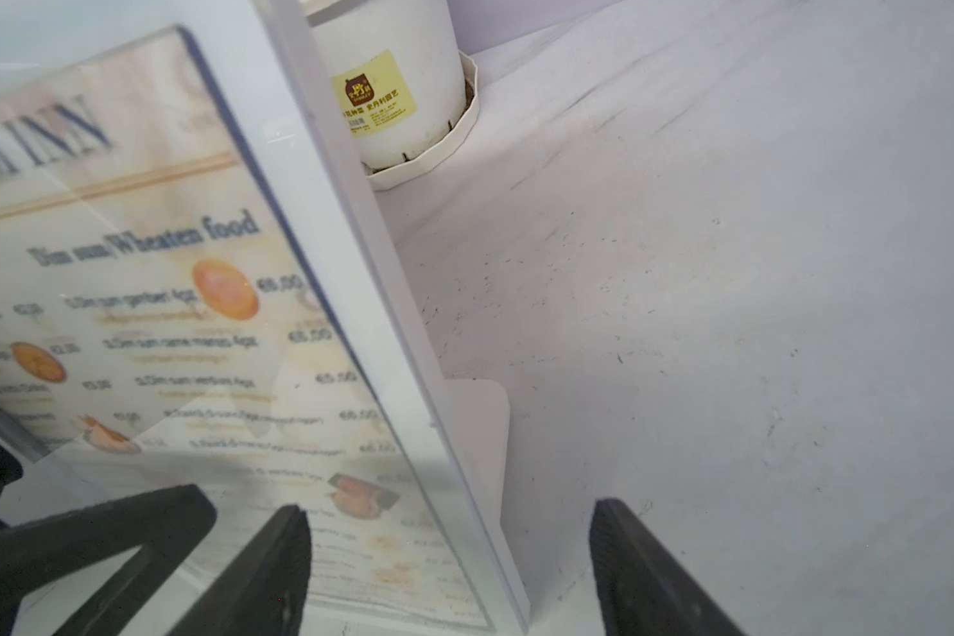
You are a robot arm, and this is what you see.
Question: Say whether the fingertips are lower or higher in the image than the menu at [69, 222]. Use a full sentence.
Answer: In the image, the fingertips appear lower than the menu at [69, 222].

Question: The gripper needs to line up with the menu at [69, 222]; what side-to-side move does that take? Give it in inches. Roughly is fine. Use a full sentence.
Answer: The left/right displacement of the menu at [69, 222] relative to the tool tip is 3 in left.

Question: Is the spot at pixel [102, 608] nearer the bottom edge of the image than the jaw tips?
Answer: Yes.

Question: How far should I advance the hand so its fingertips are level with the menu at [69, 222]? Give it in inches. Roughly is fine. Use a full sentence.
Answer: The fingertips would draw even with the menu at [69, 222] after a forward move of 1 in.

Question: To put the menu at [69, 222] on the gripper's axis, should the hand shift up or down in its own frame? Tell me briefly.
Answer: Move the gripper up.

